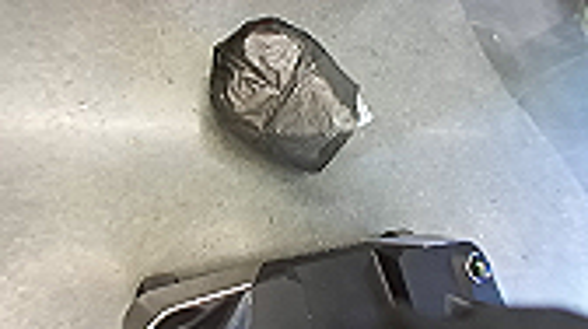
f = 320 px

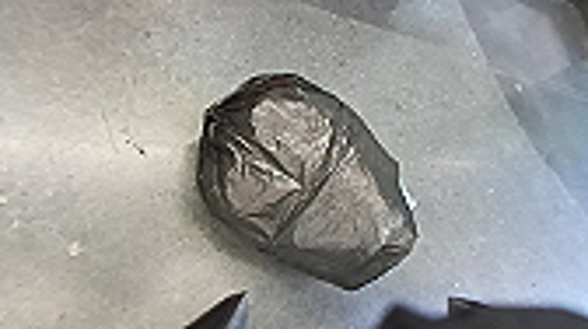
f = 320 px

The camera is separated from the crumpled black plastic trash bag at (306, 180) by 17.7 inches.
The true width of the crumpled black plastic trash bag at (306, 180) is 9.8 inches.
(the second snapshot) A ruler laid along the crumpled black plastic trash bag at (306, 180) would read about 14.4 inches.
